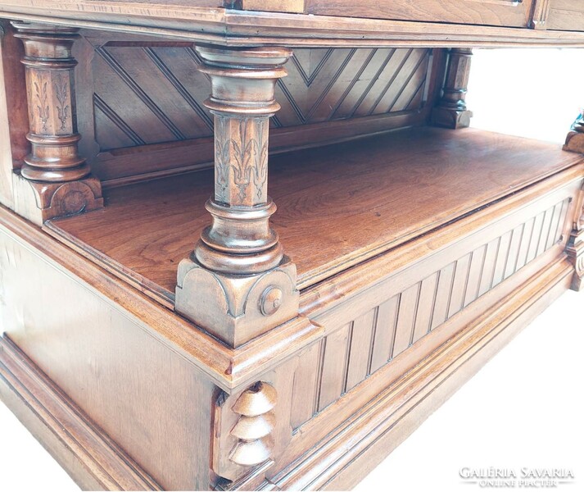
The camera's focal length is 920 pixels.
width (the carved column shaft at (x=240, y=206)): 84 millimeters
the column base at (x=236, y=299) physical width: 92 millimeters
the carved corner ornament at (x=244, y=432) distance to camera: 1226 millimeters
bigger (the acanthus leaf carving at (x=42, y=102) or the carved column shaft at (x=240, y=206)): The carved column shaft
